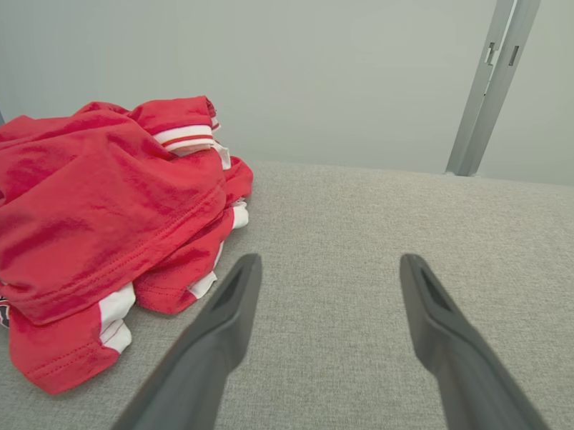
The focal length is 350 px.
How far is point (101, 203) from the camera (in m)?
0.218
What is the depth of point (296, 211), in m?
0.359
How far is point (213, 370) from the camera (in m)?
0.071
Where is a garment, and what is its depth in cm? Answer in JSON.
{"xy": [87, 221], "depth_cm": 21.2}
